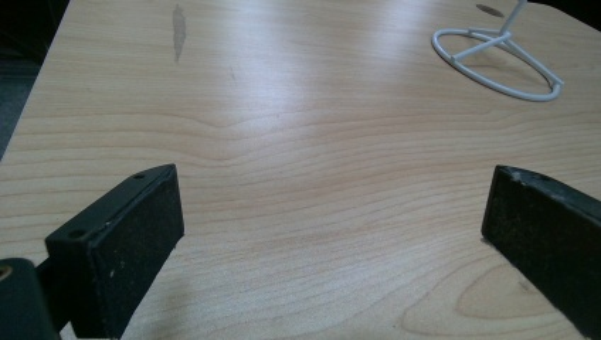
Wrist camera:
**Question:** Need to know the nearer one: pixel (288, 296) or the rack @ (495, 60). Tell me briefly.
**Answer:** From the camera's viewpoint, the closer of pixel (288, 296) and the rack @ (495, 60) is pixel (288, 296).

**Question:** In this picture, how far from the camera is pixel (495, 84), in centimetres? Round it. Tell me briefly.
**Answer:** Looking through the camera, pixel (495, 84) is about 28 centimetres away.

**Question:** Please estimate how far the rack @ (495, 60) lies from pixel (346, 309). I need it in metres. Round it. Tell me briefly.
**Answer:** Going straight from the rack @ (495, 60) to pixel (346, 309) covers 0.35 metres.

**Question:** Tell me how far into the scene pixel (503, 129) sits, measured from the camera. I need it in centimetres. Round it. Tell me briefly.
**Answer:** Pixel (503, 129) appears at a camera distance of 24 centimetres.

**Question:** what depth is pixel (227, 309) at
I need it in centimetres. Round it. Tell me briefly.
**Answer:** Pixel (227, 309) sits 11 centimetres from the camera.

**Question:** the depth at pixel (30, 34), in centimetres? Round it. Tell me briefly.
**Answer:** Looking through the camera, pixel (30, 34) is about 135 centimetres away.

